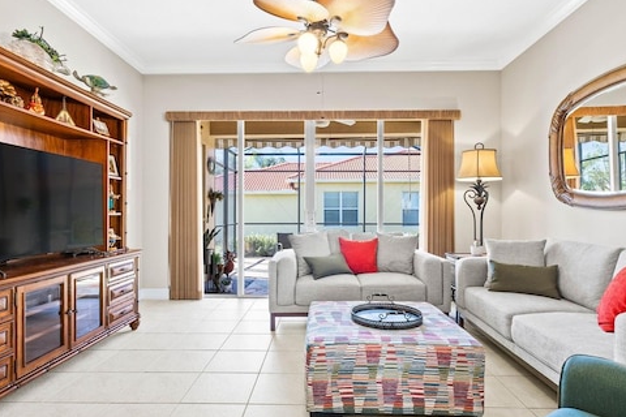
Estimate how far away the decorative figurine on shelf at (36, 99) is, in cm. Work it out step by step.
Opposite edges: (36, 87), (44, 115)
Real size ~ 20.7 cm
Size in the image = sqrt((44 - 36)**2 + (115 - 87)**2) = 29 px
Focal length ~ 400 px
Depth = focal length * real size / size in the image = 400 * 20.7 / 29 = 285.5 cm
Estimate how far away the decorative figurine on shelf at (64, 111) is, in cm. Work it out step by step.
Opposite edges: (63, 96), (73, 126)
Real size ~ 24.2 cm
Size in the image = sqrt((73 - 63)**2 + (126 - 96)**2) = 32 px
Depth = focal length * real size / size in the image = 400 * 24.2 / 32 = 302.5 cm
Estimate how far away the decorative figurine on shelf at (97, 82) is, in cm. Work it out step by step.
Opposite edges: (73, 70), (109, 94)
Real size ~ 37.3 cm
Size in the image = sqrt((109 - 73)**2 + (94 - 70)**2) = 43 px
Depth = focal length * real size / size in the image = 400 * 37.3 / 43 = 347.0 cm
